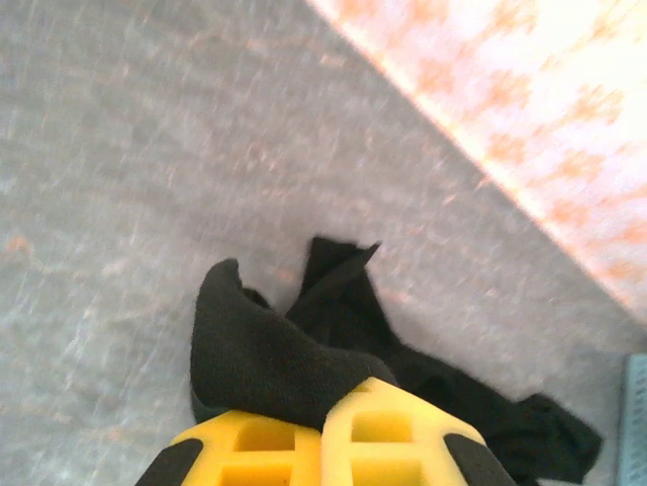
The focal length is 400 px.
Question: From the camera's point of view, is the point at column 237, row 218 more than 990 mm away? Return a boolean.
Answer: False

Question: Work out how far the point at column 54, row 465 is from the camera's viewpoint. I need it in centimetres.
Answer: 31.7

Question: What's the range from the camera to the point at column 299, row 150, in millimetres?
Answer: 462

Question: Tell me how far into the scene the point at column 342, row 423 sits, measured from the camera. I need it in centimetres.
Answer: 6.8

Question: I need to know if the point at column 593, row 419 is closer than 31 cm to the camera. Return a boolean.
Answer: False

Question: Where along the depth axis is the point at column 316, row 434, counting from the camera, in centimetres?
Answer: 6.6

